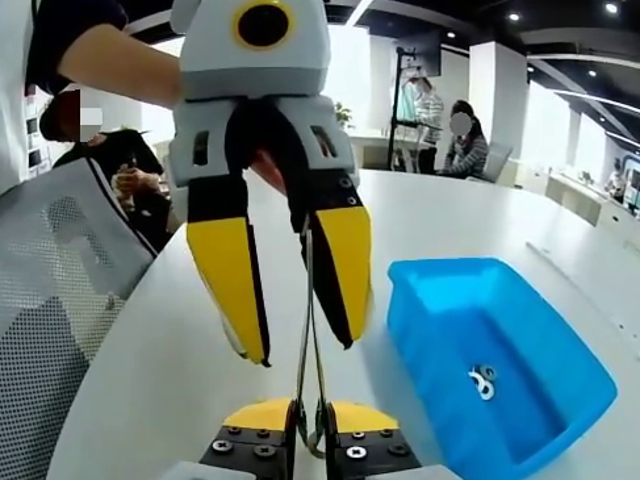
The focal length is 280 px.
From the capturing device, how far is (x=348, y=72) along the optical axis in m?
3.527

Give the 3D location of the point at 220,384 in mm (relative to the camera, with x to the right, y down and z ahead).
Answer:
(-65, 92, 154)

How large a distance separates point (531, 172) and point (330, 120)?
3299mm

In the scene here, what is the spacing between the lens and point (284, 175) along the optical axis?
4.65 inches

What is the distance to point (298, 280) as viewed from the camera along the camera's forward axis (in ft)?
0.877

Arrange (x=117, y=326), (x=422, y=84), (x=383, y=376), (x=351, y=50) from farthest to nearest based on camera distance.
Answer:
(x=351, y=50)
(x=422, y=84)
(x=117, y=326)
(x=383, y=376)

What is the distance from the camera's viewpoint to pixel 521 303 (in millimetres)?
184

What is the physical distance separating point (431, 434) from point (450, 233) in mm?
327

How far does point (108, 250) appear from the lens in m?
0.246

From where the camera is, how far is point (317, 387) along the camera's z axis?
0.158m

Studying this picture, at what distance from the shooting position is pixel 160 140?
3.310 meters

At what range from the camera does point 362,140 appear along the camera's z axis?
2104 mm

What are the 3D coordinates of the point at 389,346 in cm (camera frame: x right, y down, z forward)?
(5.3, 7.9, 19.2)

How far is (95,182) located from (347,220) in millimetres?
301

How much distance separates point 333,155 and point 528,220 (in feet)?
2.030

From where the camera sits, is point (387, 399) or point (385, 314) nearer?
point (387, 399)

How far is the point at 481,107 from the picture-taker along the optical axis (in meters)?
3.186

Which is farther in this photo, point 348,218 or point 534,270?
point 534,270

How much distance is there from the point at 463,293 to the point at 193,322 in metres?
0.233

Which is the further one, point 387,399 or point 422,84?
point 422,84

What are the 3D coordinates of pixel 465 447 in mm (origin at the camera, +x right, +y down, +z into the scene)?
(73, 98, 93)

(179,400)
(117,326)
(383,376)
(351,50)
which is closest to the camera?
(179,400)

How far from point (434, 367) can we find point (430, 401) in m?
0.024
